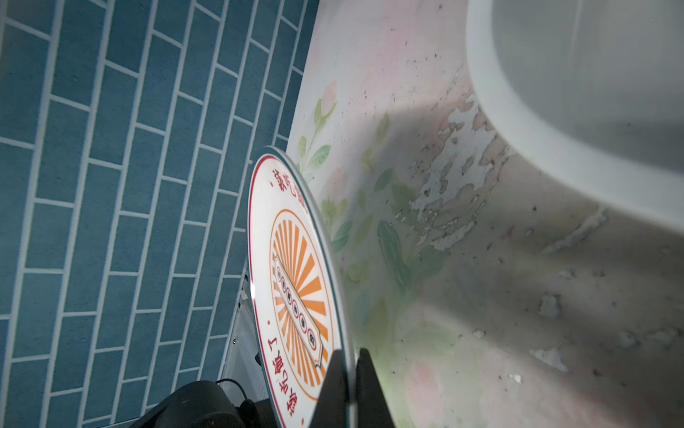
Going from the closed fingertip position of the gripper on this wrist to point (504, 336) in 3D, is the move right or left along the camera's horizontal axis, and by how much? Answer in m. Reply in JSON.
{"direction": "right", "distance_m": 0.094}

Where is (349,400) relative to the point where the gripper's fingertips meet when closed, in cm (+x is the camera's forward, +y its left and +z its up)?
(-1.9, -0.2, -0.1)

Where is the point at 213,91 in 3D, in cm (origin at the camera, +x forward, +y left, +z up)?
(40.3, 22.6, 20.8)

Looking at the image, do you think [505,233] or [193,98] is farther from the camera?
[193,98]

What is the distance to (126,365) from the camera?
41.3 cm

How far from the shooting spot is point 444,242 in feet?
0.585

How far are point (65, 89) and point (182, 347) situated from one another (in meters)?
0.415

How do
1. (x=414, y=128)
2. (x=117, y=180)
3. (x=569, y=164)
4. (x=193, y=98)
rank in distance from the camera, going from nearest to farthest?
(x=569, y=164), (x=414, y=128), (x=117, y=180), (x=193, y=98)

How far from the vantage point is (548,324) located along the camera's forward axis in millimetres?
128

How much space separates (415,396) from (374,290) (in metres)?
0.080

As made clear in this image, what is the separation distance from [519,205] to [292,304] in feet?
0.507

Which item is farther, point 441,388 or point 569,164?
point 441,388

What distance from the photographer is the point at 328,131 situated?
332mm

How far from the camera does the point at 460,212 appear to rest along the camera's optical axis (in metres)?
0.173

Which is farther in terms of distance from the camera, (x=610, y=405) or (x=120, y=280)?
(x=120, y=280)

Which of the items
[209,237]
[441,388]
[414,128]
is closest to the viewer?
[441,388]

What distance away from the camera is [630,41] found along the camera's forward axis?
0.381ft

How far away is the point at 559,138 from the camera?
0.206ft

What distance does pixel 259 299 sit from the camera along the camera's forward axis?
20.3cm

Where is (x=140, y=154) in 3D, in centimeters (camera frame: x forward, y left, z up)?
(36.5, 31.5, 9.8)

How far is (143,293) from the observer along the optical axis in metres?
0.405

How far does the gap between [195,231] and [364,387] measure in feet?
1.495

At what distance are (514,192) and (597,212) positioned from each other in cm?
3.8

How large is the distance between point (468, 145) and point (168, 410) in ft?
1.043

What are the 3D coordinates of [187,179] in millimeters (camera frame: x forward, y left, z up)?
(407, 272, 70)

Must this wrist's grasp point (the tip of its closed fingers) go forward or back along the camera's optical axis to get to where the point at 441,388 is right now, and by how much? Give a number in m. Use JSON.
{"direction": "forward", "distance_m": 0.067}

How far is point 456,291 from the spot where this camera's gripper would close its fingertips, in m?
0.105
